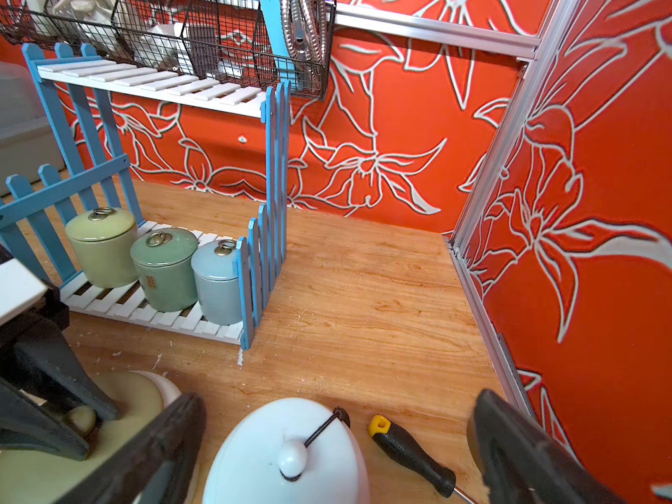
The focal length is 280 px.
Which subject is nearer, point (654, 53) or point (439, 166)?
point (654, 53)

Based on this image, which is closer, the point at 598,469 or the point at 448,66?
the point at 598,469

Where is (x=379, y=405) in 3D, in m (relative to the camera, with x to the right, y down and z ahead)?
(0.056, 0.184, 0.368)

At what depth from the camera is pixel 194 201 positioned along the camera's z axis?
688 millimetres

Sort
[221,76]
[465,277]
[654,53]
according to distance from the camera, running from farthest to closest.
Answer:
[465,277], [221,76], [654,53]

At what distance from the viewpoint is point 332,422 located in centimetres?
22.8

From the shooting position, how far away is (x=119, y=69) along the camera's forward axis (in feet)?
1.235

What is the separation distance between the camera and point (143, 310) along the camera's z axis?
408 millimetres

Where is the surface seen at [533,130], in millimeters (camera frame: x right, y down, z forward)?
(374, -215, 527)

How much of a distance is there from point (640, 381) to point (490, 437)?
1.170ft

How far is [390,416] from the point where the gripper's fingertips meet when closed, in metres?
0.307

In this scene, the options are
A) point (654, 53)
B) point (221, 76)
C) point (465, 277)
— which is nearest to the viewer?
point (654, 53)

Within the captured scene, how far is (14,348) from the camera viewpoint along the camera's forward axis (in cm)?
19.7

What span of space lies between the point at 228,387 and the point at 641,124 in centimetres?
58.7

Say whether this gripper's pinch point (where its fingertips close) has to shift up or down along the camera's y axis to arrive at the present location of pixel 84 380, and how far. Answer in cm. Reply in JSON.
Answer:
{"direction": "down", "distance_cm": 4.0}

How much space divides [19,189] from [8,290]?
261 millimetres

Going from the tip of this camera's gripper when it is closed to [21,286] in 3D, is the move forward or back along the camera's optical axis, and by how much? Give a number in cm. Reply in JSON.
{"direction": "forward", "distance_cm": 9.2}

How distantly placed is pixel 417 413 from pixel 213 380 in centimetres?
26.5

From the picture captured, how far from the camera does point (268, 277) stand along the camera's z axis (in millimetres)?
449

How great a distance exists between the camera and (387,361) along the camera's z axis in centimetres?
41.6

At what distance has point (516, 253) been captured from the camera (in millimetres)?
529

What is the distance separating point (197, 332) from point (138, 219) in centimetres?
29.7

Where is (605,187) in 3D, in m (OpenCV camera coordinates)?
(0.356, -0.079, 0.368)

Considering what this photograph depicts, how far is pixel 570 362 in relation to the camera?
15.15 inches

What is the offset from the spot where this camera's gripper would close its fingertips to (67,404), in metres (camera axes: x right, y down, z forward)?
(-0.201, 0.058, 0.117)

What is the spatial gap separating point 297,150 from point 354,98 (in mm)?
174

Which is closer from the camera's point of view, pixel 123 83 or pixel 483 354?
pixel 123 83
